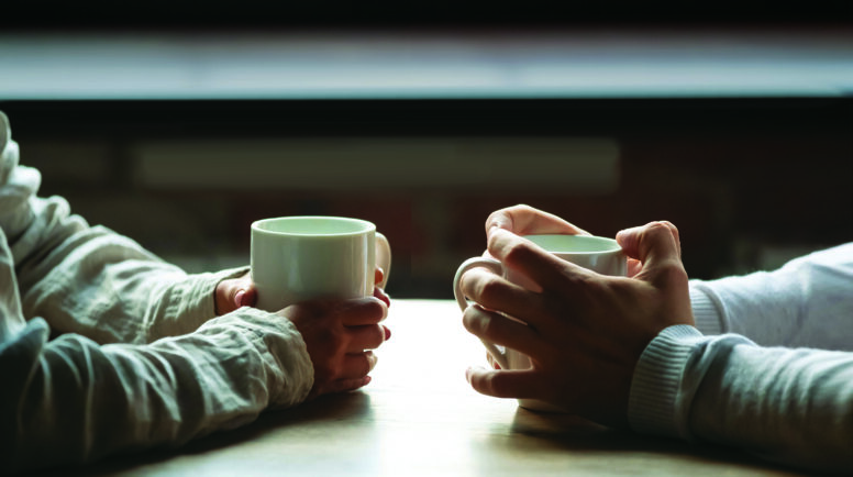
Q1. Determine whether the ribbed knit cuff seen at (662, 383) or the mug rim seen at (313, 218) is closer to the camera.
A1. Of the mug rim seen at (313, 218) and the ribbed knit cuff seen at (662, 383), the one nearer the lens is the ribbed knit cuff.

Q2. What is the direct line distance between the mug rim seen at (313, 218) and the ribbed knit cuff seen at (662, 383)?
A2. In the real scene, the mug rim seen at (313, 218) and the ribbed knit cuff seen at (662, 383) are separated by 28.3 centimeters, point to point.

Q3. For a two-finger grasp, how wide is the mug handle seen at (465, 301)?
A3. The breadth of the mug handle seen at (465, 301) is about 3.6 centimeters.

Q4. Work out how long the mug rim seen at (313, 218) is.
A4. A ruler laid along the mug rim seen at (313, 218) would read about 8.6 centimeters.

